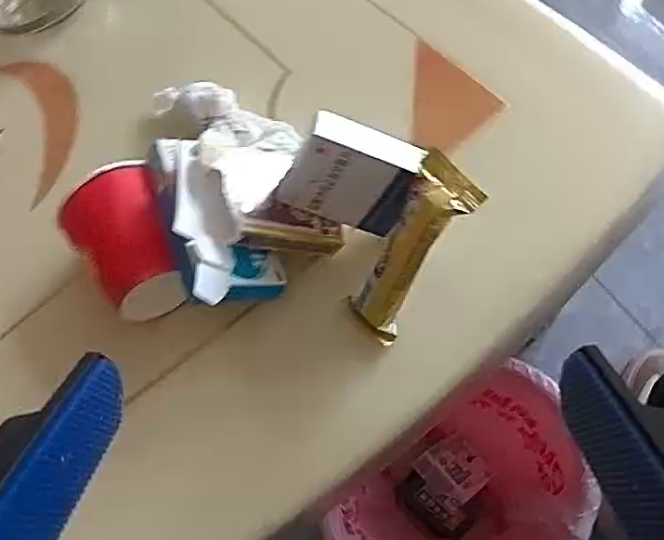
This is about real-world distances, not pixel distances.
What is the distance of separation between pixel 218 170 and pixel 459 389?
194 millimetres

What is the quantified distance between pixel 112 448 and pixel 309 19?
0.371m

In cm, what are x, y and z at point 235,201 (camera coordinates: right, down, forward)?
(-5.6, -3.9, 32.5)

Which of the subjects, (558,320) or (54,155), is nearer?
(54,155)

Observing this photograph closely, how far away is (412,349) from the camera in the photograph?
1.110ft

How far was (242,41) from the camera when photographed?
1.492 feet

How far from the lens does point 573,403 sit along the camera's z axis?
0.356ft

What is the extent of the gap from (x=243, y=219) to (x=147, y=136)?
161 mm

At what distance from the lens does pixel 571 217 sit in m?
0.358

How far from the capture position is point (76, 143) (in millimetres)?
434

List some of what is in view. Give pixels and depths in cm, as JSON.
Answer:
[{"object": "tipped red paper cup", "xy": [119, 232], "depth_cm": 32.7}, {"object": "gold wrapper", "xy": [421, 242], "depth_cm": 29.5}, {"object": "white cigarette box", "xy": [356, 172], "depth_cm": 30.9}, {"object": "blue-white carton", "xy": [244, 274], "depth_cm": 33.1}, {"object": "cream table", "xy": [253, 367], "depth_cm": 34.5}, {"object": "pink-bagged bin", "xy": [462, 502], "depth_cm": 66.0}]

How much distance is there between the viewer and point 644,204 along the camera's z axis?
36.3 centimetres

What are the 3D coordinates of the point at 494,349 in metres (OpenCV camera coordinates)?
(0.098, 0.050, 0.335)

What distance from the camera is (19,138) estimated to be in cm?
44.5

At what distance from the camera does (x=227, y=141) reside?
1.205 feet

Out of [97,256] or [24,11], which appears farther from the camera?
[24,11]

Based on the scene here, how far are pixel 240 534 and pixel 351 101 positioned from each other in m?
0.309

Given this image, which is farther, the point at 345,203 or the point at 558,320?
the point at 558,320
